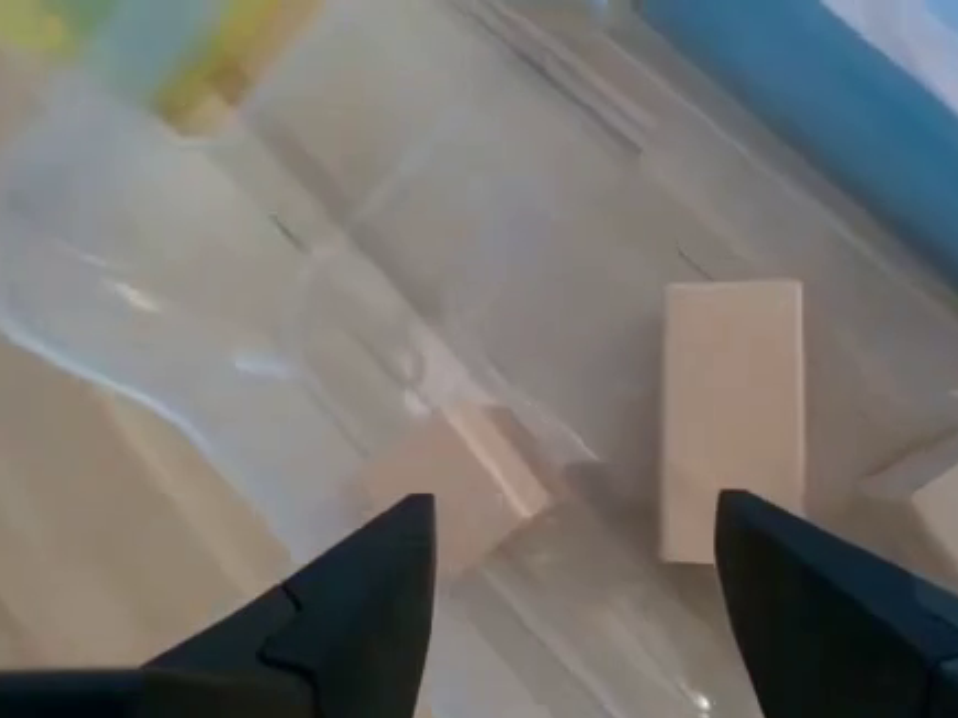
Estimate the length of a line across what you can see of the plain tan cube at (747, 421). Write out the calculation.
True size ≈ 2.9 cm
Opposite edges: (663, 421), (804, 421)
Apparent size = 804 − 663 = 141 px
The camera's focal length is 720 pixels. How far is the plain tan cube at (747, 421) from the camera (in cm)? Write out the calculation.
Depth = focal length × true size ÷ apparent size = 720 × 2.9 ÷ 141 = 14.8 cm
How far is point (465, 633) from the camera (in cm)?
18.2
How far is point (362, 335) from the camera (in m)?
0.19
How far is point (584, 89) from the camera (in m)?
0.19
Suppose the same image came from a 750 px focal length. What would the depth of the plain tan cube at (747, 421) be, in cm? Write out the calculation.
Depth = focal length × true size ÷ apparent size = 750 × 2.9 ÷ 141 = 15.4 cm
